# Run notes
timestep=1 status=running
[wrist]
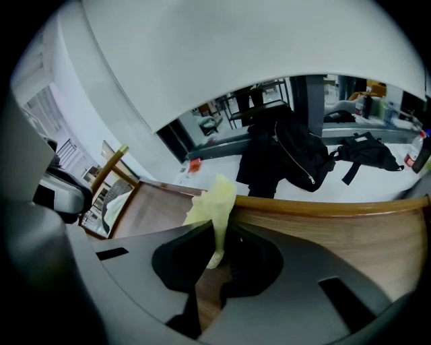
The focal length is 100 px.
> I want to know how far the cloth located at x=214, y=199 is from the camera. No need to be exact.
12 cm
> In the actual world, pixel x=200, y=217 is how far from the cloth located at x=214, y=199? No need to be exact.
3 cm
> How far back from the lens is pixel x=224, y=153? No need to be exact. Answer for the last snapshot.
68 cm
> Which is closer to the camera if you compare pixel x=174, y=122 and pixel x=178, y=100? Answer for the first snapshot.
Pixel x=178, y=100
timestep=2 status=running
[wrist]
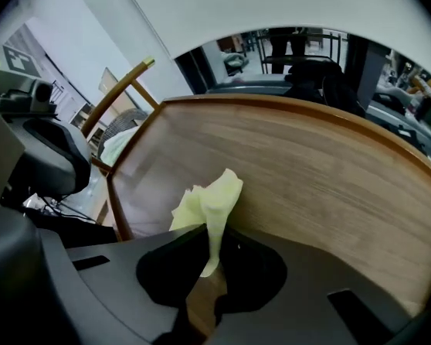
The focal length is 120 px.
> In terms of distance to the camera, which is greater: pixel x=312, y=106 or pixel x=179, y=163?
Pixel x=179, y=163
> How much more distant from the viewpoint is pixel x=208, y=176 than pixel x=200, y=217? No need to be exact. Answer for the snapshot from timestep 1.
50 cm
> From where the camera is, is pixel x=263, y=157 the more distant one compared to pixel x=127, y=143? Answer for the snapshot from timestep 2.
No
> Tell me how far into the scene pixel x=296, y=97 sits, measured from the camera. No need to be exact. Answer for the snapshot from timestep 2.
35 cm
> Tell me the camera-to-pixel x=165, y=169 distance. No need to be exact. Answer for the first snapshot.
72 cm
